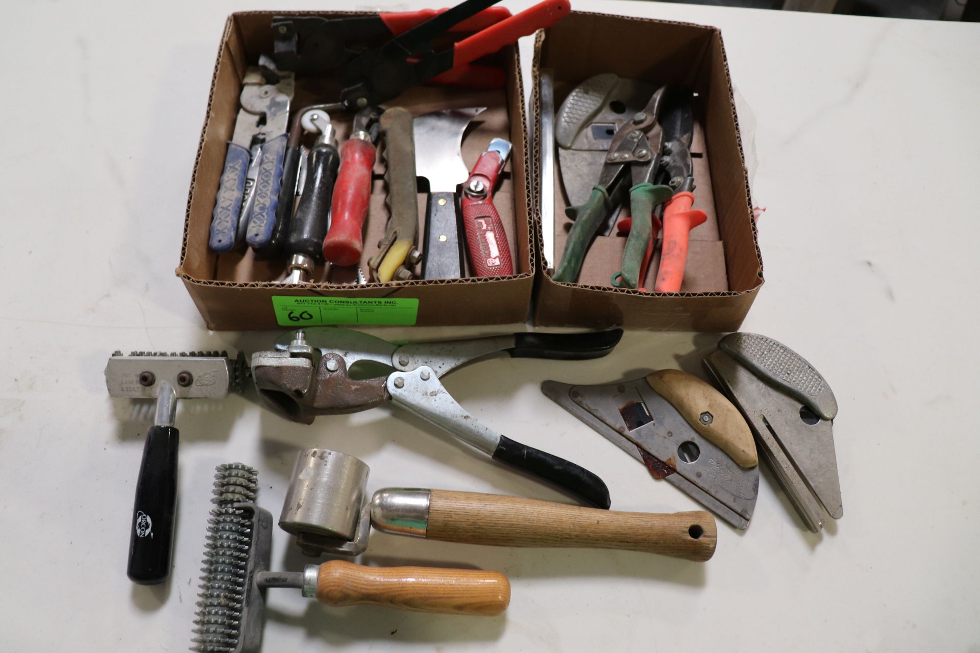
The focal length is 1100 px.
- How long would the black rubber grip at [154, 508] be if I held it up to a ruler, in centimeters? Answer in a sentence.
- The object referred to as the black rubber grip at [154, 508] is roughly 10.4 centimetres long.
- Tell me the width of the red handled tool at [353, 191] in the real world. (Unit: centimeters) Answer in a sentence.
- The width across the red handled tool at [353, 191] works out to 2.7 centimetres.
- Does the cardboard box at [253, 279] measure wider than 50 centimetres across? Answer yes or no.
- No.
